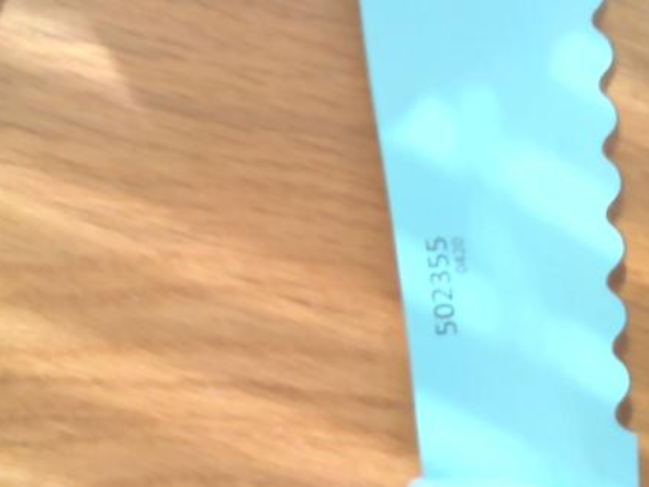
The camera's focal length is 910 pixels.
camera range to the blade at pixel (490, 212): 5.6 inches
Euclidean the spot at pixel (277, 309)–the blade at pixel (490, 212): 1.4 inches
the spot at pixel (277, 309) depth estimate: 5.7 inches
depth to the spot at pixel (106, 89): 5.7 inches
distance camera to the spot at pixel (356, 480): 5.7 inches
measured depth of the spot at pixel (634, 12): 5.7 inches
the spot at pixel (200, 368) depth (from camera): 5.7 inches
